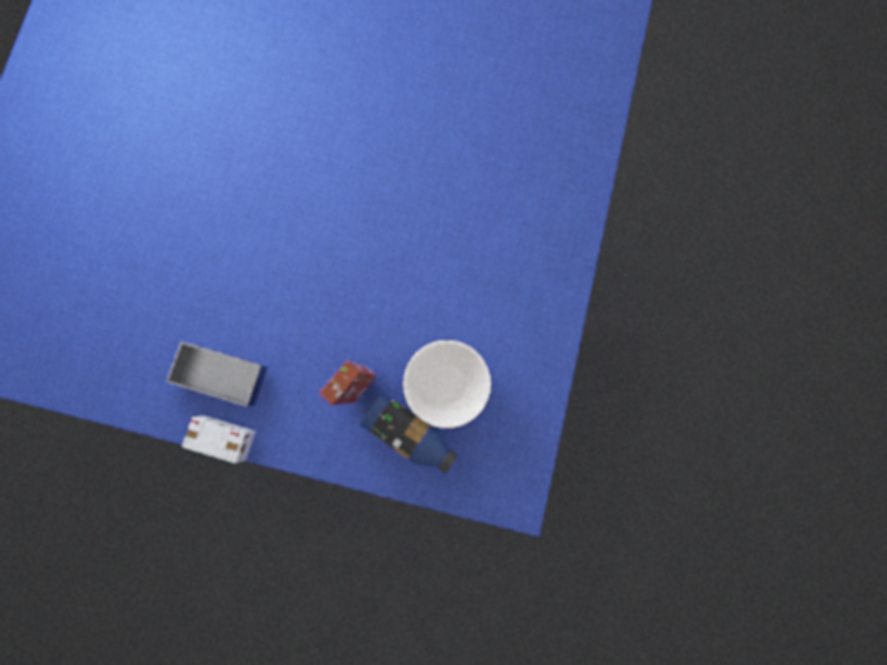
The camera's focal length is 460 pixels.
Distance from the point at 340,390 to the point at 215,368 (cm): 24.1
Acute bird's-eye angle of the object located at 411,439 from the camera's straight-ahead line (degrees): 52
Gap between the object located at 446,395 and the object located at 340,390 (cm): 4.2
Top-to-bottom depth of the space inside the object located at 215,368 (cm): 2.5
